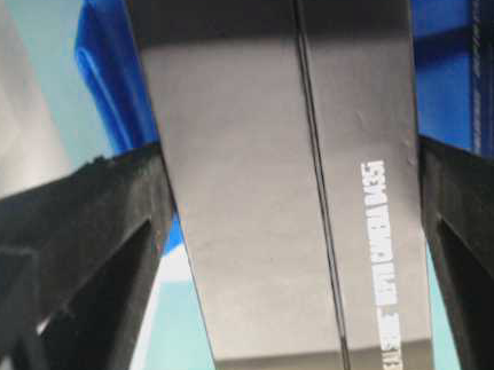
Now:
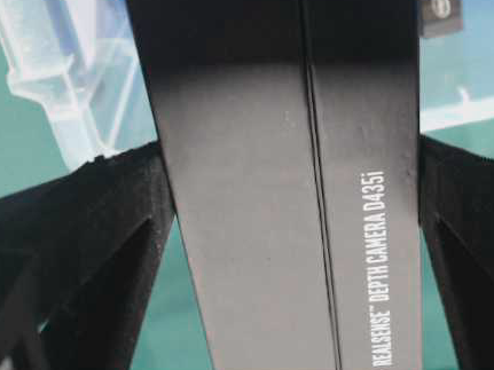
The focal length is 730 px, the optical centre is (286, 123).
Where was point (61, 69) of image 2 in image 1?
out of view
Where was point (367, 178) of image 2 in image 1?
moved
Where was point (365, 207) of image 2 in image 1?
moved
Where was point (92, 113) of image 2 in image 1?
out of view
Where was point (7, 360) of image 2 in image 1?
on the gripper
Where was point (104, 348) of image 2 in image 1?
on the gripper
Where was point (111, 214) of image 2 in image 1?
on the gripper
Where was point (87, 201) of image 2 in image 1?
on the gripper
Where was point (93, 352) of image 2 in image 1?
on the gripper
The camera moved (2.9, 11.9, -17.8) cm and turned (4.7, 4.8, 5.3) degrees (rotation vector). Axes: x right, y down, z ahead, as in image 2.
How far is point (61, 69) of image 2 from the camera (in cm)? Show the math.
Same point in image 1: out of view, so can't triangulate
Depth by eye ~ 29.1 cm
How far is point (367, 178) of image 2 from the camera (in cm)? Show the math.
Same point in image 1: it moved, so can't triangulate
Depth by eye ~ 15.3 cm
